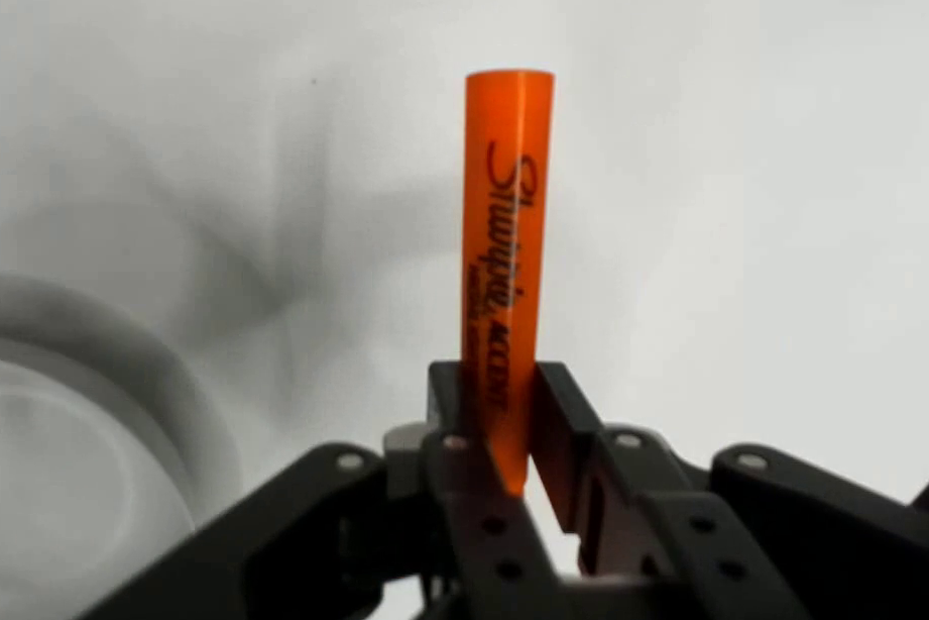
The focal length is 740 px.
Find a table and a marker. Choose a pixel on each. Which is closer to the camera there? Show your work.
Table: pixel (771, 218), depth ≈ 30.7 cm
Marker: pixel (505, 198), depth ≈ 14.4 cm
Comparison: 14.4 < 30.7
Closer: marker
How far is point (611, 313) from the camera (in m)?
0.31
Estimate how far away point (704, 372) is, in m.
0.33
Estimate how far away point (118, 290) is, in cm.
28.9
